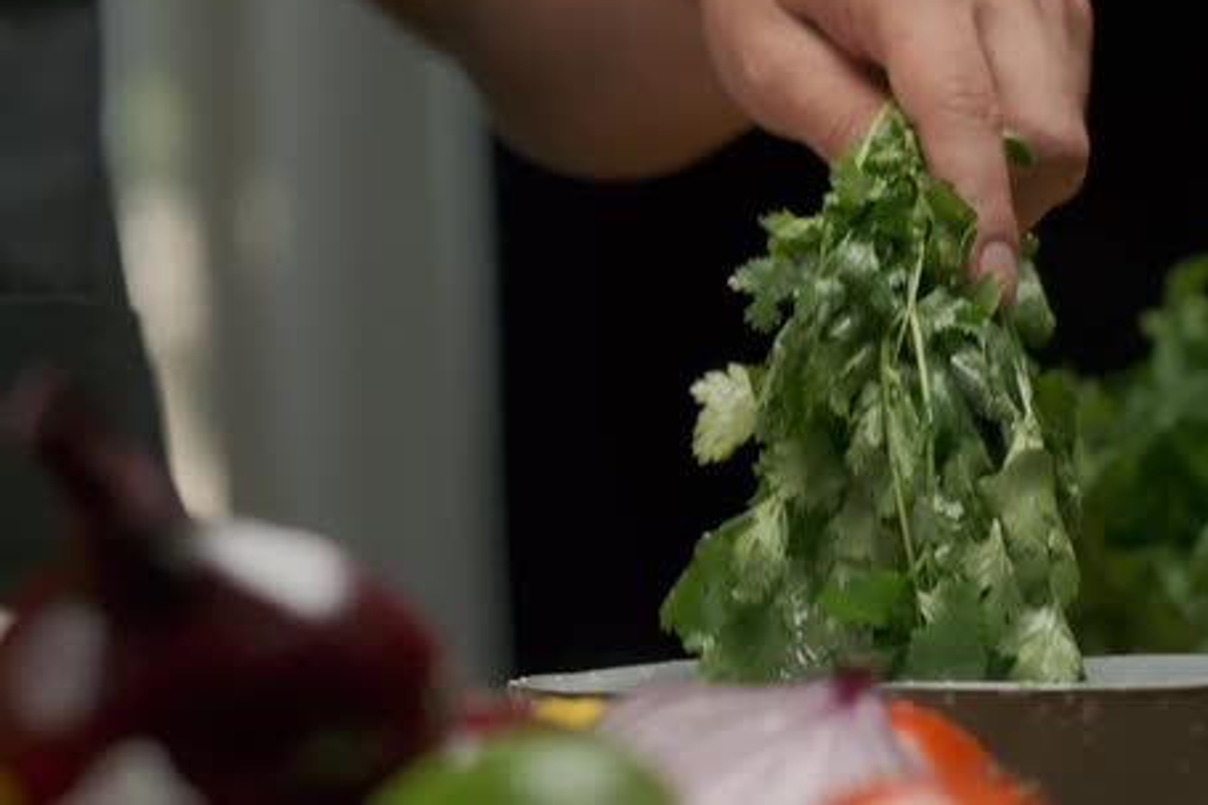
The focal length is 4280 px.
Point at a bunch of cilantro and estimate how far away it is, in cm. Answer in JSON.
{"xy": [885, 450], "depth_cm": 119.8}
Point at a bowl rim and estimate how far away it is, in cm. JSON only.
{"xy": [1113, 684], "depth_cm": 108.5}
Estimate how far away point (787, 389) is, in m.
1.219
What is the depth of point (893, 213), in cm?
120.6
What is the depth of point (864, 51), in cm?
135.2
